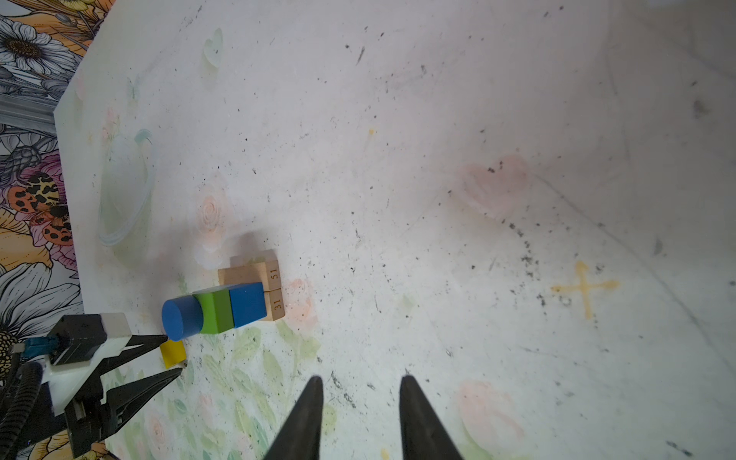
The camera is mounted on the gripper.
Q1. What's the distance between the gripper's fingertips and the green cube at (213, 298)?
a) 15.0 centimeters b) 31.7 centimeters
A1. a)

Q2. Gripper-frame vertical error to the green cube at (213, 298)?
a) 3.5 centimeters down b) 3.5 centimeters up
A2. a)

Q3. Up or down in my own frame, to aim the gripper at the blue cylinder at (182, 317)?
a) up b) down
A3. b)

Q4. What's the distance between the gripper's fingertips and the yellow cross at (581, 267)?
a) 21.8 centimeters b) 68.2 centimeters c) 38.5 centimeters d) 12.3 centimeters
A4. d)

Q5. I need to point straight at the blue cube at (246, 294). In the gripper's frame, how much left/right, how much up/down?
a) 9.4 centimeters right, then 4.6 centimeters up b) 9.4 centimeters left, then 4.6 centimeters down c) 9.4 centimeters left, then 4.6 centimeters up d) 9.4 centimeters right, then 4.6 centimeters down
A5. b)

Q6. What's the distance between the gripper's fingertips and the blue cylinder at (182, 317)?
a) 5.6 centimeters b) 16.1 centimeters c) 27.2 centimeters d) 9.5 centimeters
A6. b)

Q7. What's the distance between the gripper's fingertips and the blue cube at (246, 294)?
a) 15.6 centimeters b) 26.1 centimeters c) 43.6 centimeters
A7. a)

